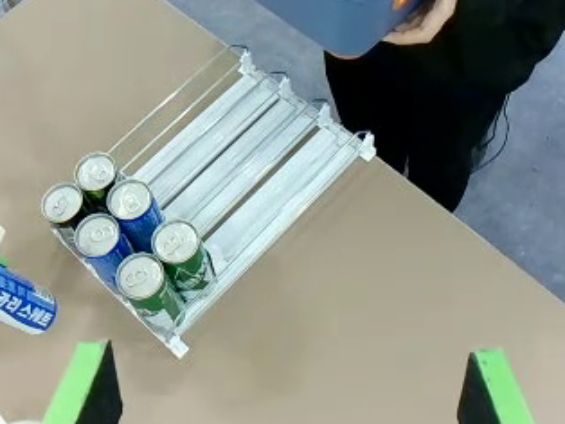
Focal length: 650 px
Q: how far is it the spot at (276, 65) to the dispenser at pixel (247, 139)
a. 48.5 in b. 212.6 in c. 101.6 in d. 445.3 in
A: a
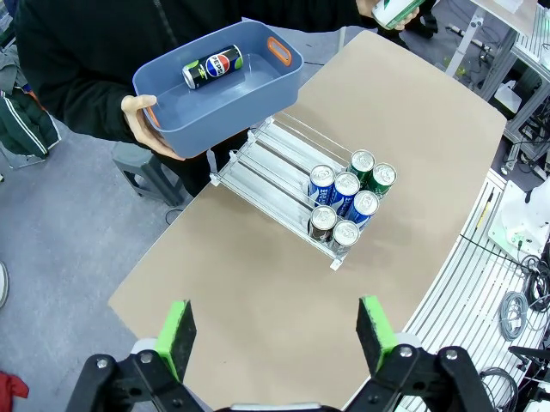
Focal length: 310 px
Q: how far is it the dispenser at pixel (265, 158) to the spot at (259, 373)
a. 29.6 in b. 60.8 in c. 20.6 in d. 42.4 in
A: c
